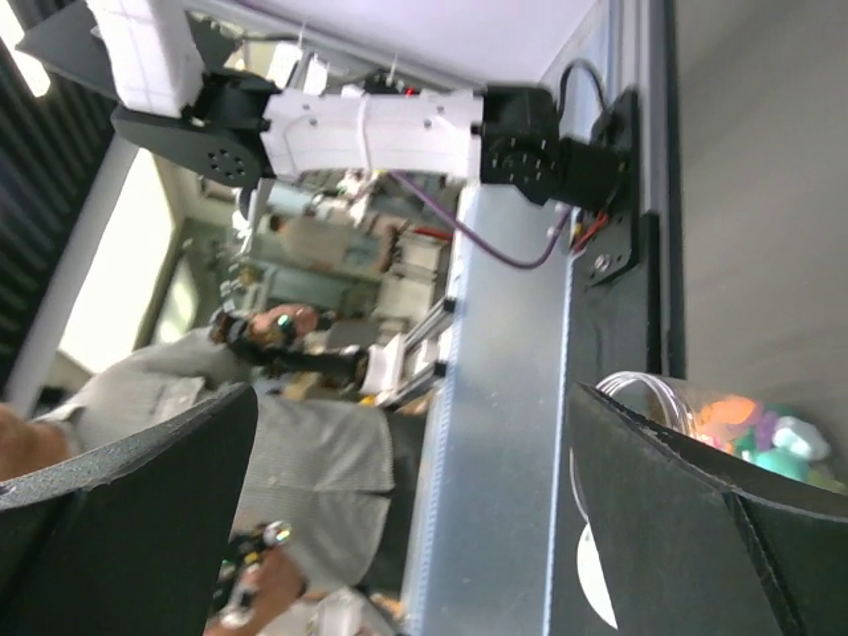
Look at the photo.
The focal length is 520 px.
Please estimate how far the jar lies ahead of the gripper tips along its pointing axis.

44 millimetres.

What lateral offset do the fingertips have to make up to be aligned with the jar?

Right: 177 millimetres.

